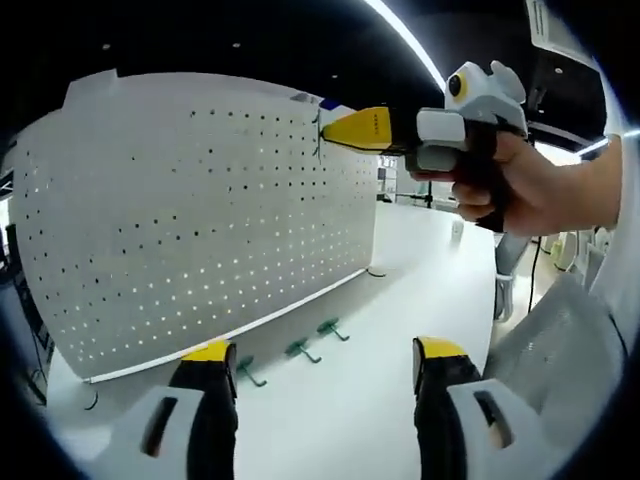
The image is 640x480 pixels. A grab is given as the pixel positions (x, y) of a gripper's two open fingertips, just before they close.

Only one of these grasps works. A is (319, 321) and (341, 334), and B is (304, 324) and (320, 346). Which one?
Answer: A

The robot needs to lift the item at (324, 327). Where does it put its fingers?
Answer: [[320, 319], [339, 337]]

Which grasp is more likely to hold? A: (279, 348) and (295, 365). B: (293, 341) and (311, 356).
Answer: B

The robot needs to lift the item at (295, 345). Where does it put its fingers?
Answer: [[291, 338], [310, 361]]

